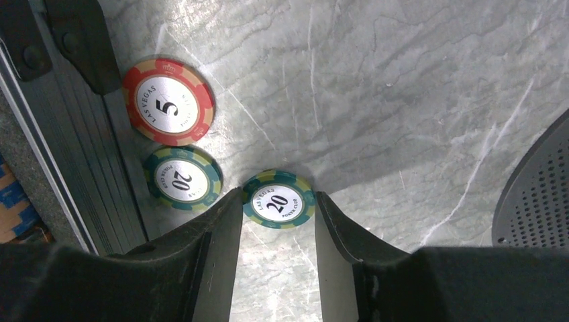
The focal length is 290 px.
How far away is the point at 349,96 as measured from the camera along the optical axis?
4.96 inches

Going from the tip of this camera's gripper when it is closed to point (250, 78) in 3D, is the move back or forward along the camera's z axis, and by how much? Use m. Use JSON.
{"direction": "back", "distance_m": 0.027}

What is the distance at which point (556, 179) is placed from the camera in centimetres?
14.6

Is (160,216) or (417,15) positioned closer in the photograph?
(417,15)

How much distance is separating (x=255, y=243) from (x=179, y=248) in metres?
0.108

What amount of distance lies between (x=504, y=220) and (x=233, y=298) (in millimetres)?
181

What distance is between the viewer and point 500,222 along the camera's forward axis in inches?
6.36

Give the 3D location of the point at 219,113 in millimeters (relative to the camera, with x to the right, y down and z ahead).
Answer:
(-32, -21, 131)

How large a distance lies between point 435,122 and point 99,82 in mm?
137

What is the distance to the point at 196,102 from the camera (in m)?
0.125

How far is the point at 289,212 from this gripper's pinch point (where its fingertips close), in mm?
14

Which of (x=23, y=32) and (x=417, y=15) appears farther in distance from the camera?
(x=417, y=15)

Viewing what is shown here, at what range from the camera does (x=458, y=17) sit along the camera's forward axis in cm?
10.8

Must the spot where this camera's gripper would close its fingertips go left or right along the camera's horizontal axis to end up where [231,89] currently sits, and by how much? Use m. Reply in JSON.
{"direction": "left", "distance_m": 0.019}

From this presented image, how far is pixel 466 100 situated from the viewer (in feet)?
0.414

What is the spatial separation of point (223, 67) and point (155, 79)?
0.028 metres

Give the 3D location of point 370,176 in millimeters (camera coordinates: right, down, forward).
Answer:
(41, 8, 149)

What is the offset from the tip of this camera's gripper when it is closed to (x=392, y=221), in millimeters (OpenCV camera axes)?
(64, 17, 17)

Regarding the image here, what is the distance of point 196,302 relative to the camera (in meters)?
0.069

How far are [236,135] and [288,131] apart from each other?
0.96 inches

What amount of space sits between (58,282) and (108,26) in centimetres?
11.1

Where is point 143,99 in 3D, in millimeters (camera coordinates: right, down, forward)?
(-63, -26, 125)

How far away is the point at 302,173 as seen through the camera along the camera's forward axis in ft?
0.488

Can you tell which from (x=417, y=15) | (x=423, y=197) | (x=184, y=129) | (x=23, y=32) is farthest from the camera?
(x=423, y=197)

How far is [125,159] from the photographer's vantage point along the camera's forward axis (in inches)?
4.73

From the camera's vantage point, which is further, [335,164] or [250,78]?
[335,164]

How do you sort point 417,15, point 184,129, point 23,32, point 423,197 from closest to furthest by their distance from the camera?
point 23,32, point 417,15, point 184,129, point 423,197
